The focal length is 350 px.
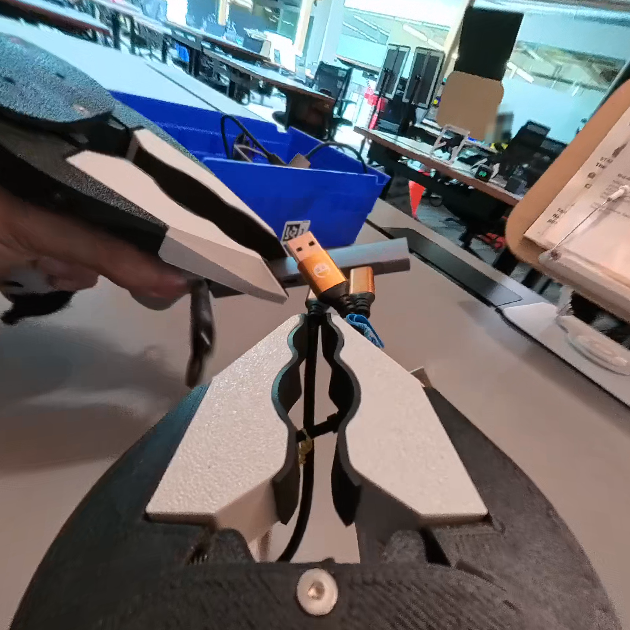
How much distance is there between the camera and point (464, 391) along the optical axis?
1.022ft

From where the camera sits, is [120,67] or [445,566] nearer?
[445,566]

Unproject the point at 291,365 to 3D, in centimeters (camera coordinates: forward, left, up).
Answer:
(10.1, 0.7, -1.5)

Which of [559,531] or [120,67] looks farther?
[120,67]

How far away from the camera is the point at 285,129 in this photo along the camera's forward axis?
3.449 meters

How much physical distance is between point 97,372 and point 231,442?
0.609ft

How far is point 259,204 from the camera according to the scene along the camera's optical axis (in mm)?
365

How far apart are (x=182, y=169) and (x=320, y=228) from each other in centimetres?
29.2

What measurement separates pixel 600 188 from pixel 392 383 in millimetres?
434

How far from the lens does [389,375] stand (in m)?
0.097

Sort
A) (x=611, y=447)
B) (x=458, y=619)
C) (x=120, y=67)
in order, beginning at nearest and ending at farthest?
(x=458, y=619) → (x=611, y=447) → (x=120, y=67)

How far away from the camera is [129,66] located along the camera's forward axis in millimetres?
1221

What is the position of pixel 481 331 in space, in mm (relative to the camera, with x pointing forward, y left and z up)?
(425, -204, -23)

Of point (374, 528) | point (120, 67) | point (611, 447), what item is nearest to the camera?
point (374, 528)

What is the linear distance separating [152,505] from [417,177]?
87.77 inches

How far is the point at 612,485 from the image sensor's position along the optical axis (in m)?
0.262

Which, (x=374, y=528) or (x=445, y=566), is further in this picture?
(x=374, y=528)

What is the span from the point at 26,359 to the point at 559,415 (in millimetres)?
430

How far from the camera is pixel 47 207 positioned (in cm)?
13.1

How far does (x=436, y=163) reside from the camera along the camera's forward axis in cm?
185.3

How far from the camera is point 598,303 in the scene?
36.3 centimetres

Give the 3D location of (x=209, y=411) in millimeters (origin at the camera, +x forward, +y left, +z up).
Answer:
(83, 26, -24)

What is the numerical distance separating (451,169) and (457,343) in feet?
5.504
